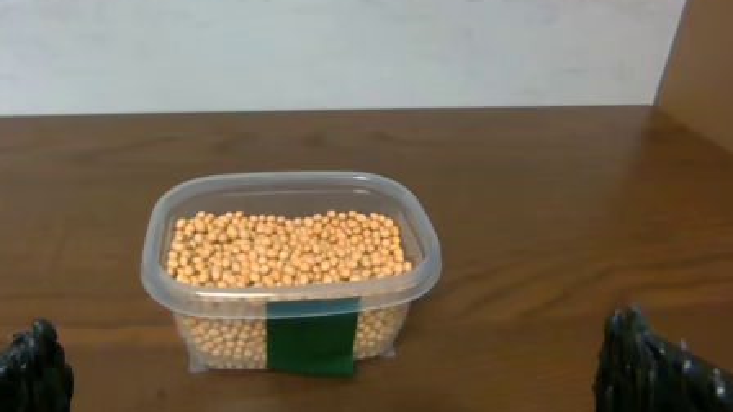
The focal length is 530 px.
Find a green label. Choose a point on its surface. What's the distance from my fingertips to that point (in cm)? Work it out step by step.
Where the fingertips would meet: pixel (320, 383), depth: about 9.5 cm
Green label: pixel (311, 340), depth: about 27.9 cm
Forward = object depth - fingertip depth = 27.9 - 9.5 = 18.4 cm
Right of the fingertips: about -0.5 cm
Down from the fingertips: about 4.5 cm
Total distance = sqrt(forward^2 + right^2 + down^2) = sqrt(18.4^2 + (-0.5)^2 + 4.5^2) = 18.9 cm
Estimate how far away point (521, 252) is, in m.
0.416
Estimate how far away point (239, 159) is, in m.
0.516
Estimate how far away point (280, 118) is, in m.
0.601
